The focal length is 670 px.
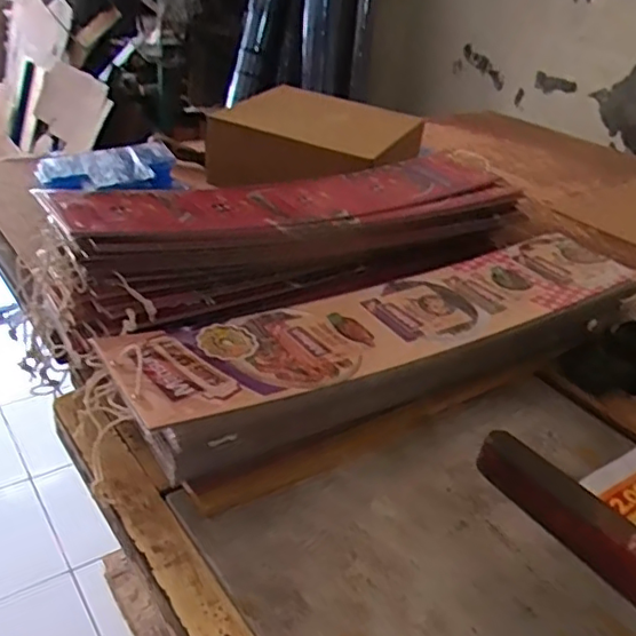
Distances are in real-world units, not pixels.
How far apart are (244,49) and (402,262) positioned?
176.4 cm

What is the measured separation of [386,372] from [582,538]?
0.209 metres

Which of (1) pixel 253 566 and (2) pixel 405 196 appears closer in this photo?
(1) pixel 253 566

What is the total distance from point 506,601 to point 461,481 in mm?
111

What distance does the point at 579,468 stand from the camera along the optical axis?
1.987 ft

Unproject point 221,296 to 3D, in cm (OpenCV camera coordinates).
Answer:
(-9.6, -2.1, 66.2)

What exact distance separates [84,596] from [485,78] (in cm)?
193.8

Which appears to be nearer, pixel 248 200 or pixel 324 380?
pixel 324 380

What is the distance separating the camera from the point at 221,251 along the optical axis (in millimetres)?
658

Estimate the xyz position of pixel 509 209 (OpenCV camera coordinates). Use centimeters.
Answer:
(24.3, -13.7, 84.8)

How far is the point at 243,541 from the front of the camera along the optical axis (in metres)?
0.484

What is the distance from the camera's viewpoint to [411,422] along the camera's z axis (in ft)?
1.964

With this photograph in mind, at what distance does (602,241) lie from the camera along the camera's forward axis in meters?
1.005

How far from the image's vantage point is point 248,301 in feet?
2.234

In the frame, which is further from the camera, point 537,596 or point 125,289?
point 125,289

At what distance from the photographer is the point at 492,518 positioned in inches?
20.86

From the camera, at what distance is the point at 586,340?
29.24 inches

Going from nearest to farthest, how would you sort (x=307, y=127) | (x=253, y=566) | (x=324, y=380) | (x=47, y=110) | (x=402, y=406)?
(x=253, y=566) < (x=324, y=380) < (x=402, y=406) < (x=307, y=127) < (x=47, y=110)

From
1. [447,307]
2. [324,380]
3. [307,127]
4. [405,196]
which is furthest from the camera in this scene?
[307,127]

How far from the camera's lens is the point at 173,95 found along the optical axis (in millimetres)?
2709

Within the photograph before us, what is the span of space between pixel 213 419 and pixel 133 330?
0.141 meters

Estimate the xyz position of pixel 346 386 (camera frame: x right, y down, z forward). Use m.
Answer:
(0.023, 0.057, 0.556)

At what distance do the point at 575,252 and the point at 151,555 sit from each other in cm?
58.9
